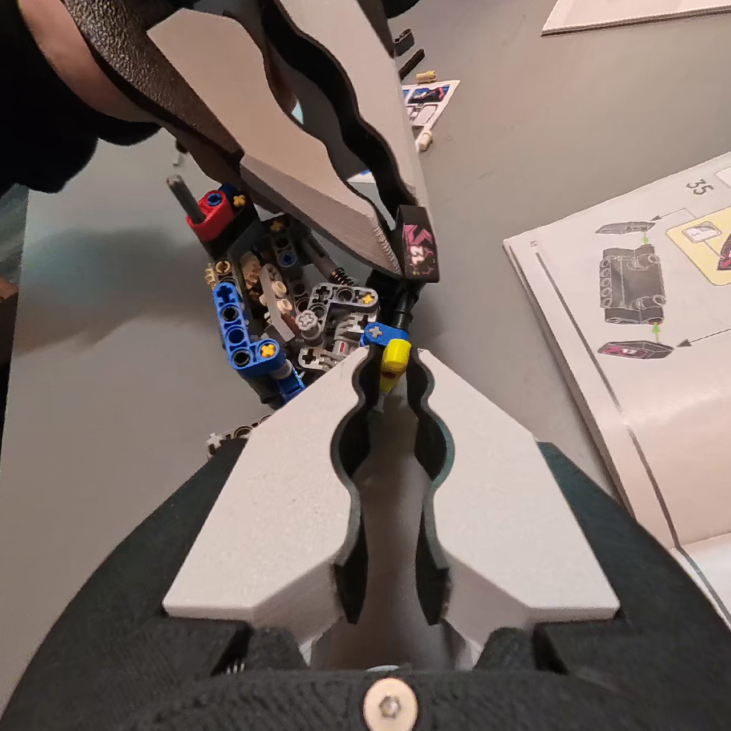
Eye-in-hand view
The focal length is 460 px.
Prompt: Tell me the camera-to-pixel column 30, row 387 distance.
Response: ~296 millimeters

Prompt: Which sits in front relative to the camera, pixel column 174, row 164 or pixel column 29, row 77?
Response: pixel column 29, row 77

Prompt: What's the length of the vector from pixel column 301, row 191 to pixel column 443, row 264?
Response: ~84 millimeters

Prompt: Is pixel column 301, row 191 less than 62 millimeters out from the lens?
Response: no

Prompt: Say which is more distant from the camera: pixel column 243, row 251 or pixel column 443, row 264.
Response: pixel column 443, row 264

